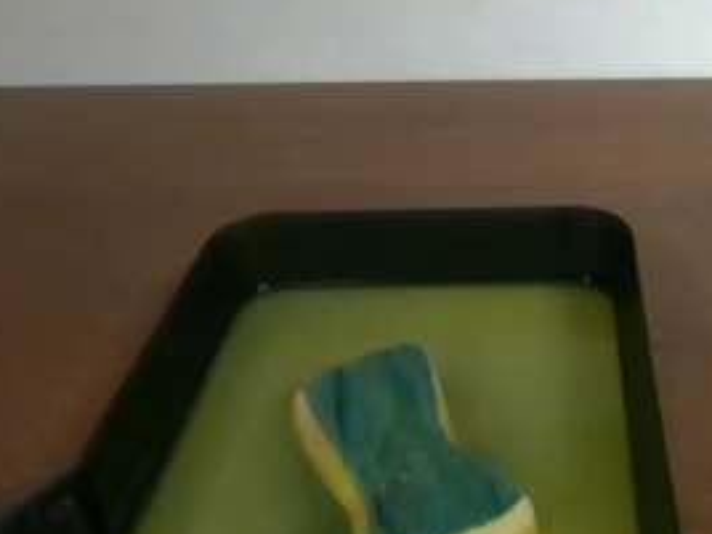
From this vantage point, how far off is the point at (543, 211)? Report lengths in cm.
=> 37.9 centimetres.
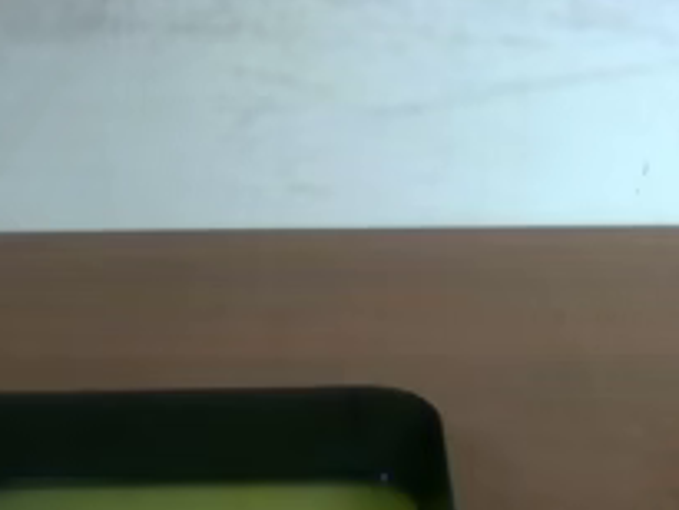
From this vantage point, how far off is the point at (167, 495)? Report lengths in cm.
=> 39.2 centimetres.
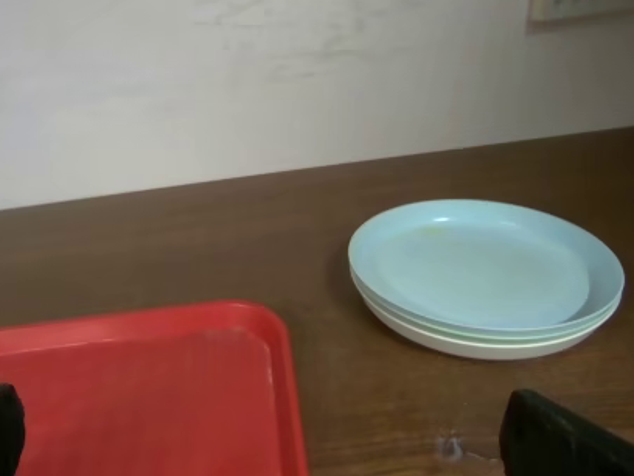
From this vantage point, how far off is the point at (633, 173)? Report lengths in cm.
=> 55.9 centimetres.
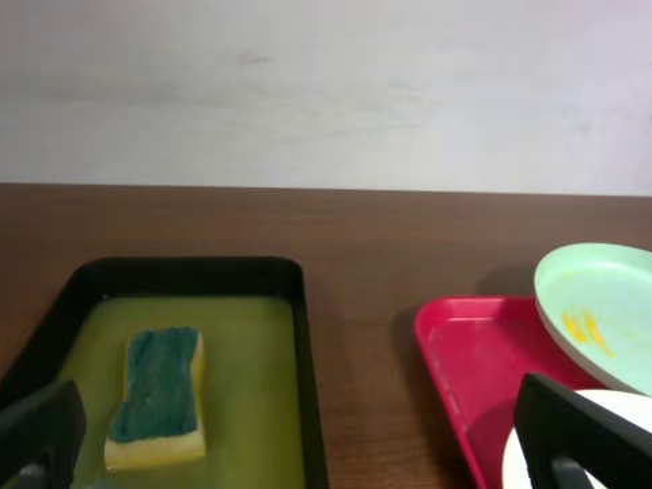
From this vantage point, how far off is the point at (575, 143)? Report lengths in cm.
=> 63.0 centimetres.
